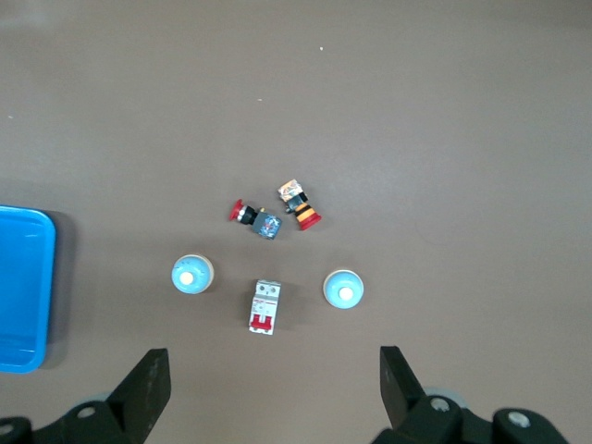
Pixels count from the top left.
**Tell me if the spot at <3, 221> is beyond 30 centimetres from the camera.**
yes

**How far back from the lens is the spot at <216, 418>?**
60.3 centimetres

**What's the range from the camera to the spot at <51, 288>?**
56.4 centimetres

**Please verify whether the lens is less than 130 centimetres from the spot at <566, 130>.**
yes

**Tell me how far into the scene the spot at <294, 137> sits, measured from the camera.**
57.5 centimetres

